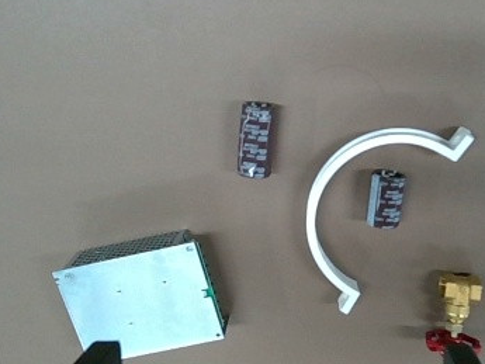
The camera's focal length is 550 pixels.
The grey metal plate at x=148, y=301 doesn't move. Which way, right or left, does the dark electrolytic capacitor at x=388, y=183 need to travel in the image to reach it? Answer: Left.
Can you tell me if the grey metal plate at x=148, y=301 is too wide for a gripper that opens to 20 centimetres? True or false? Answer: False.
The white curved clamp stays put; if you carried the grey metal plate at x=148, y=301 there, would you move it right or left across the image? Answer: Right.
